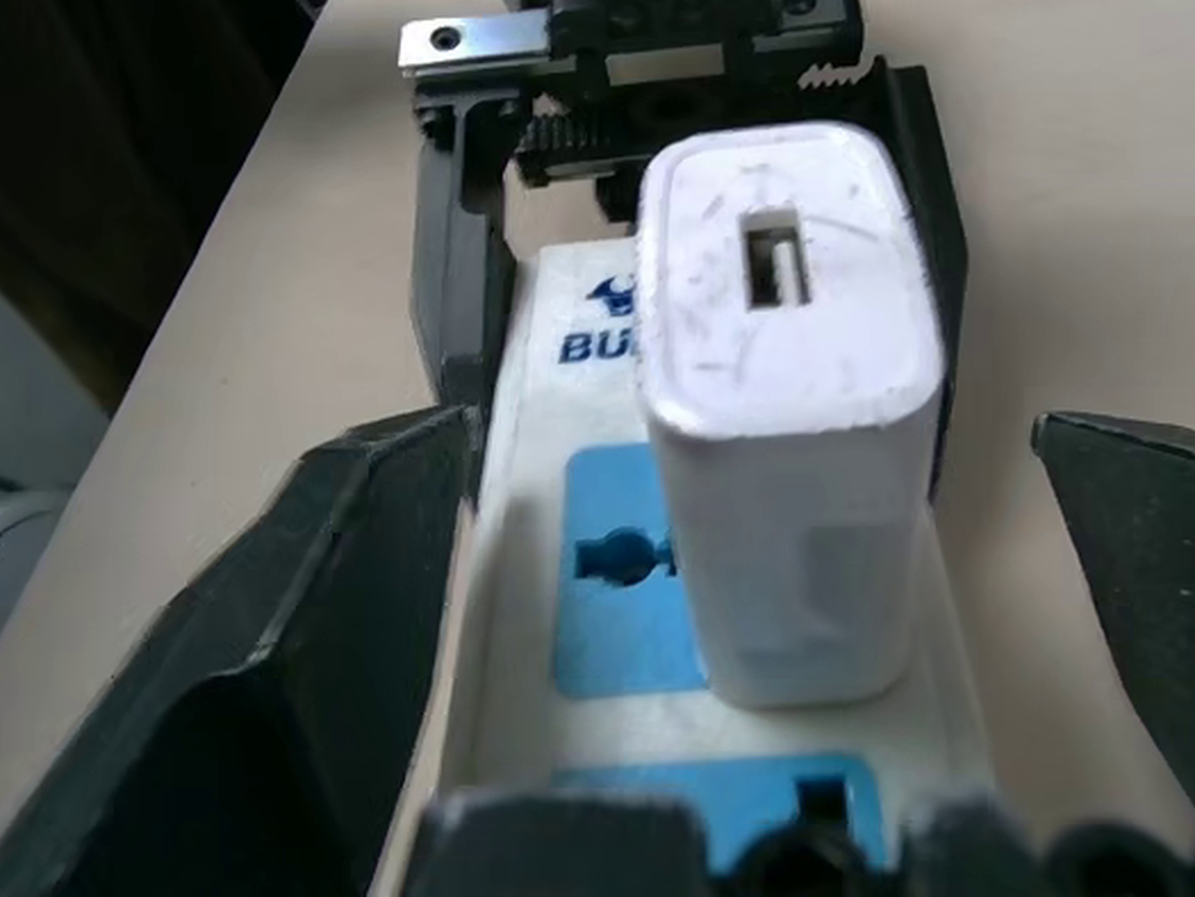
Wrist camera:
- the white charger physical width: 23 millimeters.
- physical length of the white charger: 58 millimeters.
